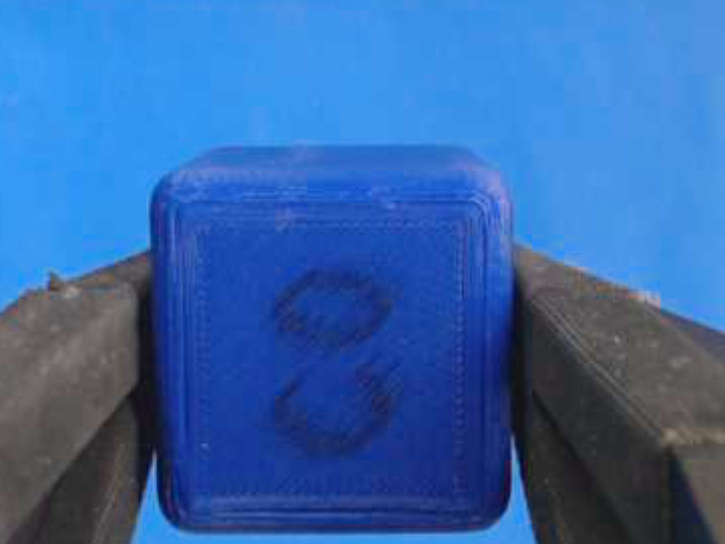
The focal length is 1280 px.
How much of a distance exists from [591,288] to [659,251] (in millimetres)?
262

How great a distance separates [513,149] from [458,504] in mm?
263

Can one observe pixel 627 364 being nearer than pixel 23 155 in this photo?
Yes

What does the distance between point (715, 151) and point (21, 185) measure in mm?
213

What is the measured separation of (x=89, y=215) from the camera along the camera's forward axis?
0.390 metres

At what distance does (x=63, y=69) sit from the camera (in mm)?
389

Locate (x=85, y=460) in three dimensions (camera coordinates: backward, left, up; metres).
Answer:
(-0.136, 0.030, -0.020)

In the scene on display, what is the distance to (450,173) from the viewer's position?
136 millimetres

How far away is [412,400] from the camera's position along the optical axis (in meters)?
0.138

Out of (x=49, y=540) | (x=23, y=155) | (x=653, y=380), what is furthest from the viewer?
(x=23, y=155)

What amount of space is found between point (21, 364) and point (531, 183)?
29.4 centimetres

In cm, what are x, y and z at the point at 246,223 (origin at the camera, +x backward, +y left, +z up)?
(-13.5, 1.2, 0.5)

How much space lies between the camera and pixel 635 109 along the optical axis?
0.392 metres

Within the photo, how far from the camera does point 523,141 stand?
1.286 ft

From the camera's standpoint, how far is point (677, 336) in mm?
121

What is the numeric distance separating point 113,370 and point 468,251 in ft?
0.128

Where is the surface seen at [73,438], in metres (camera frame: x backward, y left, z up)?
(-0.116, 0.026, -0.015)

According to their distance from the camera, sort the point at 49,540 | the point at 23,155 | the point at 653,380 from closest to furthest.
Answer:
the point at 653,380
the point at 49,540
the point at 23,155

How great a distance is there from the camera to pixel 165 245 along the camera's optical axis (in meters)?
0.136

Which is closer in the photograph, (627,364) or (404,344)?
(627,364)

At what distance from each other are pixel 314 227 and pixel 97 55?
27.3 centimetres

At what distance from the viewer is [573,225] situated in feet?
1.289

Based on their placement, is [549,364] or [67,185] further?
[67,185]
